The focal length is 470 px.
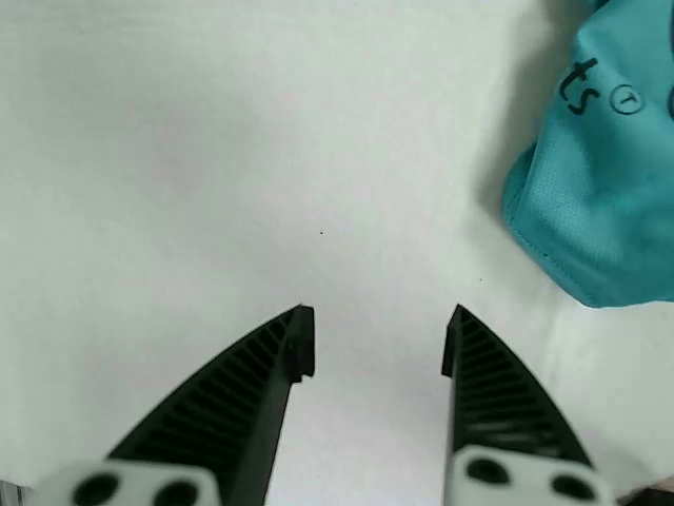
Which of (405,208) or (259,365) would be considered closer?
(259,365)

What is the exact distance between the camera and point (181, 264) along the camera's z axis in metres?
0.260

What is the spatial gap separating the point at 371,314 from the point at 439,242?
0.166ft

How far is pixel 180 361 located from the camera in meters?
0.275

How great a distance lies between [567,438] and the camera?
8.4 cm

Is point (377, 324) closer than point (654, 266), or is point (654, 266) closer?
point (654, 266)

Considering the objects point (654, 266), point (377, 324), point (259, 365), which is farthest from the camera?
point (377, 324)

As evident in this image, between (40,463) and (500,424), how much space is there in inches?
13.47

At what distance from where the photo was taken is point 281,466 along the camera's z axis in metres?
0.276

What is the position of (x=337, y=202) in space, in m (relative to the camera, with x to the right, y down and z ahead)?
(0.000, -0.025, 0.233)

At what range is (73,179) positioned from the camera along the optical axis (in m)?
0.263

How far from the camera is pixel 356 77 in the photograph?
217 millimetres

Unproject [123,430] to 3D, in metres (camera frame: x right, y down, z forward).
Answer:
(-0.132, 0.110, 0.296)

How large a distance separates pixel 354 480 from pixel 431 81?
0.212 m

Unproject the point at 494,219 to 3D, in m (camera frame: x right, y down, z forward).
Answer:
(0.072, -0.015, 0.218)

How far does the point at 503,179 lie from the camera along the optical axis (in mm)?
213

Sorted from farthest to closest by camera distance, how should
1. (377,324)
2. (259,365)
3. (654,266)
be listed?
(377,324) > (654,266) > (259,365)

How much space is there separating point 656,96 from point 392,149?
0.337ft

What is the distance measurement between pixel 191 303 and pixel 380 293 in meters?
0.107

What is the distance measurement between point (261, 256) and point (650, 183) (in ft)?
0.569

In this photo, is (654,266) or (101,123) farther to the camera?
(101,123)

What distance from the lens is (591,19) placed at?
0.584 feet

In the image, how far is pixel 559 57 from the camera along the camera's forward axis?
0.197 meters
